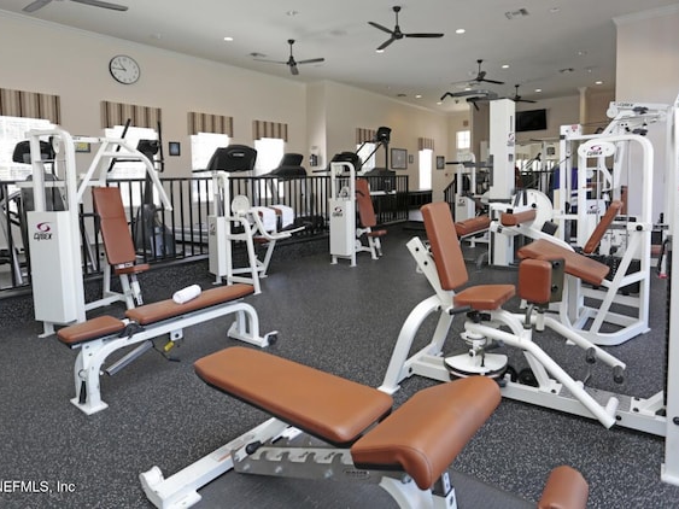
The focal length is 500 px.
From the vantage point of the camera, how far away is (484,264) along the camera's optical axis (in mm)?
6509

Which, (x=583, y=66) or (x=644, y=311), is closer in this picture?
(x=644, y=311)

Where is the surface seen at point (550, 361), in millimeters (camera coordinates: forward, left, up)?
(2225, -939, -476)

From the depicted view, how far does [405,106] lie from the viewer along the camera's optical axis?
570 inches

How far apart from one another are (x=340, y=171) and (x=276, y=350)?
397cm

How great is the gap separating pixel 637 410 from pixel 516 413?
51 centimetres

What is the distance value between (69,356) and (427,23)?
6.63 metres

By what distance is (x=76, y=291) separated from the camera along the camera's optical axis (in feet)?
12.2

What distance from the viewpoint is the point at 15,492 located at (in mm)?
1833

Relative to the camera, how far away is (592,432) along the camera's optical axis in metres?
2.23

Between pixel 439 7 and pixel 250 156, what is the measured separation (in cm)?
344

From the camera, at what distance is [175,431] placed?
229 cm

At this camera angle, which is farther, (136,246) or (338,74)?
(338,74)

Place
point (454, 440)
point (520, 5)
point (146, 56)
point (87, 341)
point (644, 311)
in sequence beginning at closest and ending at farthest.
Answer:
point (454, 440) < point (87, 341) < point (644, 311) < point (520, 5) < point (146, 56)

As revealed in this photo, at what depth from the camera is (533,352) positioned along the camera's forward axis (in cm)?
230

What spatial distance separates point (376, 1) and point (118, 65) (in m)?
4.30

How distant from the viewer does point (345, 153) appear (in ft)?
25.8

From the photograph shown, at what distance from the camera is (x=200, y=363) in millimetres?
1977

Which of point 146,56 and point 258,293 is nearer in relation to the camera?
point 258,293

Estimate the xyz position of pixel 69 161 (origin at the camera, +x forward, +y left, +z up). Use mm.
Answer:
(3626, 1997, 690)

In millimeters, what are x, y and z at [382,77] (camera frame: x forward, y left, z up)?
(11216, -976, 3990)

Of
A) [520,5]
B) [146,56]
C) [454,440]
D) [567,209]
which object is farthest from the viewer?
[146,56]

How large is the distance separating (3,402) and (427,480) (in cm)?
249
